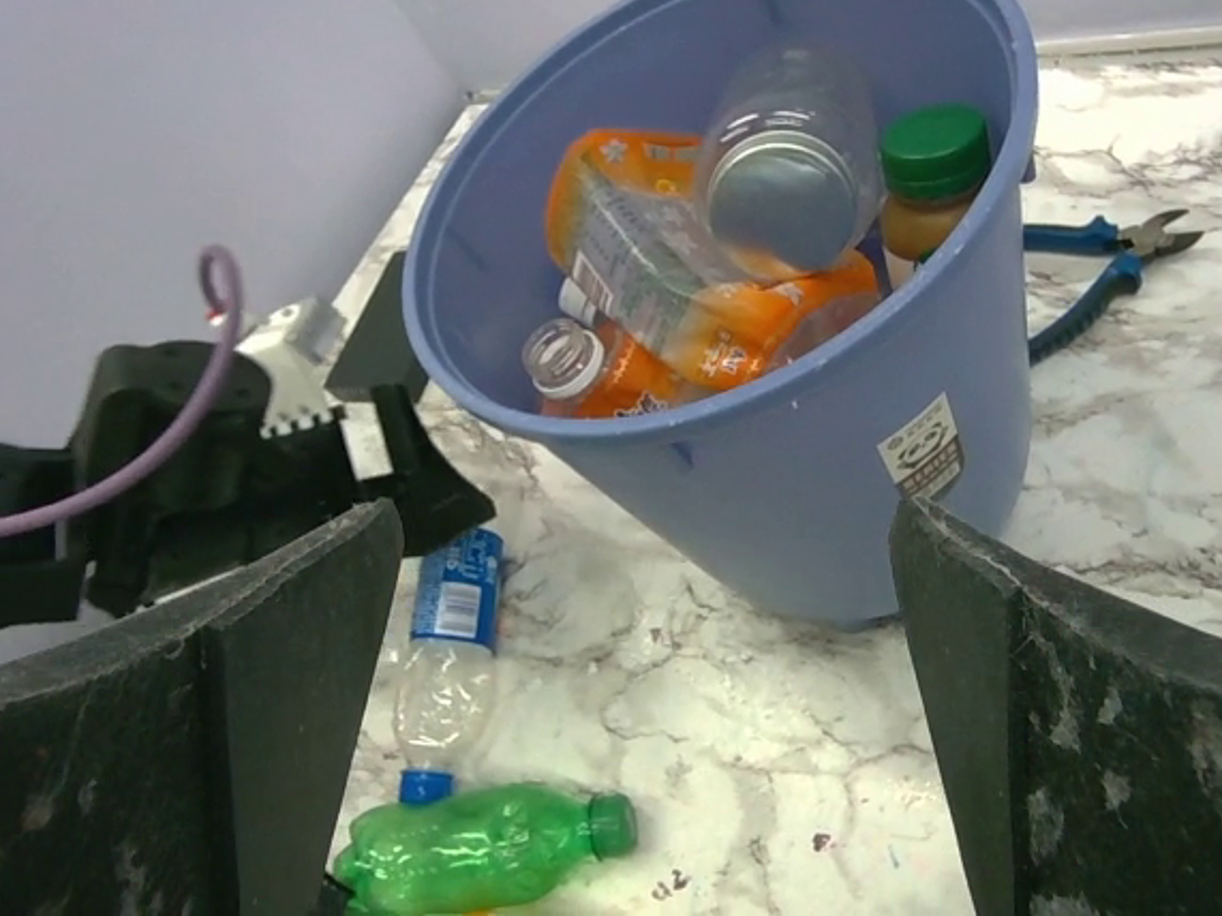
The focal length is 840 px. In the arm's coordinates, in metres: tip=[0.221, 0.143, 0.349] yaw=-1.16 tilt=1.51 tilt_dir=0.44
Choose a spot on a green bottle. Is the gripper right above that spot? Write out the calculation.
Green bottle: pixel (493, 846)
Where the gripper would land: (948, 829)
Error right in the picture ~ -0.228 m
Error up in the picture ~ 0.001 m
Picture right, in the arm's axes = (cos(yaw), sin(yaw)) = (cos(-1.16), sin(-1.16)) = (0.399, -0.917)
Picture up, in the arm's axes = (-sin(yaw), cos(yaw)) = (0.917, 0.399)
Move = error right * picture right + error up * picture up = -0.228 * (0.399, -0.917) + 0.001 * (0.917, 0.399) = (-0.090, 0.209) m
Target = tip + move = (0.221, 0.143) + (-0.090, 0.209) = (0.131, 0.352) m
Length of the move = sqrt((-0.090)**2 + 0.209**2) = 0.228 m
Lined up (within 0.02 m)? 0.228 >= 0.02, so no
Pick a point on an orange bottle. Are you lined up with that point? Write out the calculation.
Orange bottle: pixel (589, 375)
Where the gripper would land: (948, 829)
Error right in the picture ~ -0.074 m
Error up in the picture ~ 0.130 m
Picture right, in the arm's axes = (cos(yaw), sin(yaw)) = (cos(-1.16), sin(-1.16)) = (0.399, -0.917)
Picture up, in the arm's axes = (-sin(yaw), cos(yaw)) = (0.917, 0.399)
Move = error right * picture right + error up * picture up = -0.074 * (0.399, -0.917) + 0.130 * (0.917, 0.399) = (0.090, 0.120) m
Target = tip + move = (0.221, 0.143) + (0.090, 0.120) = (0.311, 0.263) m
Length of the move = sqrt(0.090**2 + 0.120**2) = 0.150 m
Lined up (within 0.02 m)? 0.150 >= 0.02, so no
